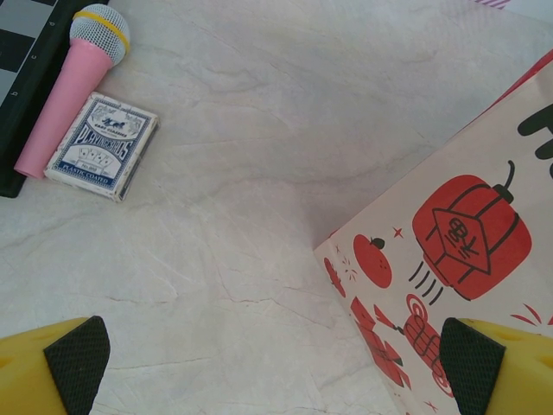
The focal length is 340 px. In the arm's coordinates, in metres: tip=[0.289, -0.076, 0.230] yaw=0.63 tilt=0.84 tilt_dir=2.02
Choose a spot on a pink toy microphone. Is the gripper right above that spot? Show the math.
Pink toy microphone: at (98, 35)
Where the gripper would land: (221, 338)
Offset right in the picture ≈ -0.128 m
Offset up in the picture ≈ 0.260 m
Picture right, in the arm's axes = (cos(yaw), sin(yaw)) = (cos(0.63), sin(0.63)) = (0.808, 0.589)
Picture up, in the arm's axes = (-sin(yaw), cos(yaw)) = (-0.589, 0.808)
Move = offset right · picture right + offset up · picture up = -0.128 · (0.808, 0.589) + 0.260 · (-0.589, 0.808) = (-0.257, 0.135) m
Goal = tip + move = (0.289, -0.076) + (-0.257, 0.135) = (0.032, 0.059) m
Distance to move = √((-0.257)² + 0.135²) = 0.290 m
Lined up (within 0.02 m)? 0.290 ≥ 0.02, so no
